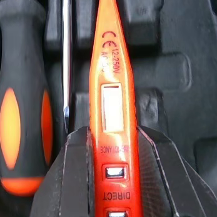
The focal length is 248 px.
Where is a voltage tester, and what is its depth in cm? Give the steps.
Position in the image: (112, 90)
Opposite edges: (89, 105), (134, 102)
Apparent span = sqrt((134 - 89)^2 + (105 - 102)^2) = 45 px
Physical span ≈ 1.7 cm
Distance = focal length * physical span / apparent span = 248 * 1.7 / 45 = 9.4 cm
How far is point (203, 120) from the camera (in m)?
0.118
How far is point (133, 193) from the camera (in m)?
0.083
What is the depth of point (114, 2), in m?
0.112
